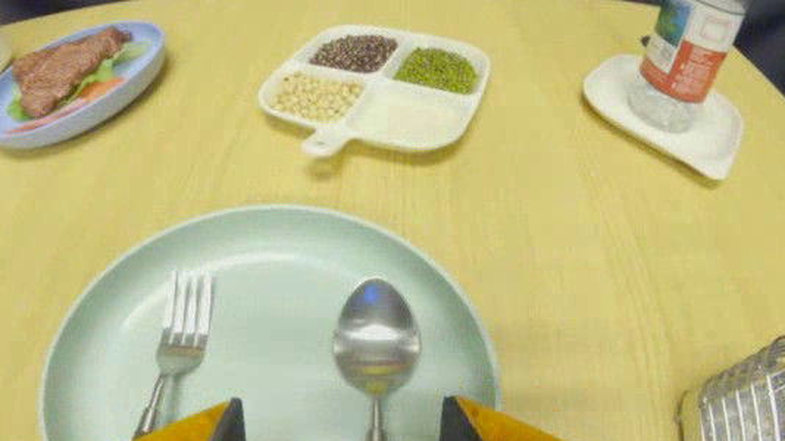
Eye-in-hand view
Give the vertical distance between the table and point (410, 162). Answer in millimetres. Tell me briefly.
Point (410, 162) is 0 mm above the table.

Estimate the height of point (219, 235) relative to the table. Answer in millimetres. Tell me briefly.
Measured up from the table, point (219, 235) is at 20 mm.

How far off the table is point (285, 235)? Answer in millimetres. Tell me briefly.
Measured up from the table, point (285, 235) is at 18 mm.

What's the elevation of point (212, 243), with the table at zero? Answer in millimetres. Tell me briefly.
Measured up from the table, point (212, 243) is at 17 mm.

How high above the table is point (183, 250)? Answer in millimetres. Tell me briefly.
Measured up from the table, point (183, 250) is at 19 mm.

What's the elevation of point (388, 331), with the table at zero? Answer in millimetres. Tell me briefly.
Relative to the table, the height of point (388, 331) is 17 mm.

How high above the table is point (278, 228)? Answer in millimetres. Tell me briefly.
Point (278, 228) is 21 mm above the table.

